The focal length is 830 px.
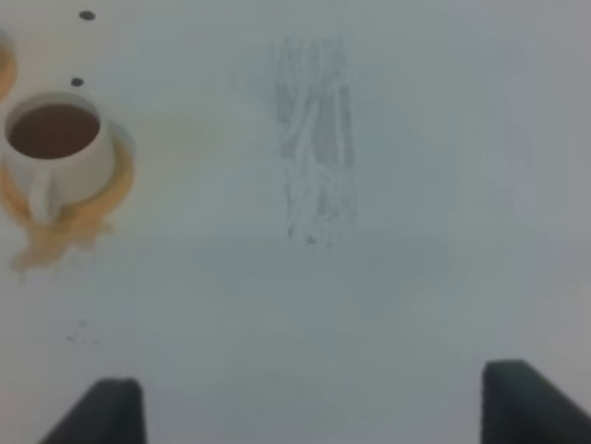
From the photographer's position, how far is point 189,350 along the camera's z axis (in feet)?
1.253

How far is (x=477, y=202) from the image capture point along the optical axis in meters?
0.450

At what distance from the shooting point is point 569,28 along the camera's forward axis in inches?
21.51

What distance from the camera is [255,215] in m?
0.435

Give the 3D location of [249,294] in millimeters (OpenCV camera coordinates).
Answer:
(-22, 35, 404)

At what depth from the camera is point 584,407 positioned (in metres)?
0.379

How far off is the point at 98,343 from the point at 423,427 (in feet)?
0.488

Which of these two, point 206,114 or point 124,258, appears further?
point 206,114

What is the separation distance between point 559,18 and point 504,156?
0.448 ft

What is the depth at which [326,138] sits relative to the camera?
0.474 metres

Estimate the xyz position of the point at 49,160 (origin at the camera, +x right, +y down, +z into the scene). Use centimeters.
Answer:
(-11.5, -2.9, 38.9)

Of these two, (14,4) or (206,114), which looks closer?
(206,114)

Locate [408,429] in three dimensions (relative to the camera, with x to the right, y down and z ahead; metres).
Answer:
(0.048, 0.089, 0.365)

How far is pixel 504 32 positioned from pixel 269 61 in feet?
0.506

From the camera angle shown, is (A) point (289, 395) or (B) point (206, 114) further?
(B) point (206, 114)

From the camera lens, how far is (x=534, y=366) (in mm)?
390

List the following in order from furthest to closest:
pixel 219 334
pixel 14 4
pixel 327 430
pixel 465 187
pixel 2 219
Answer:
pixel 14 4 > pixel 465 187 > pixel 2 219 > pixel 219 334 > pixel 327 430

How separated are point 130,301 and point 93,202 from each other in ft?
0.194

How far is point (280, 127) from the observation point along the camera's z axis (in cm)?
47.7

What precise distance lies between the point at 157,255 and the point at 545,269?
19.3 cm

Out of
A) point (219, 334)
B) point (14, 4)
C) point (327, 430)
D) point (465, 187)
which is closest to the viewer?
point (327, 430)

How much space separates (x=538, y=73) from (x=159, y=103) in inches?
9.12

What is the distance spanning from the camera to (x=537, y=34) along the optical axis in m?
0.542
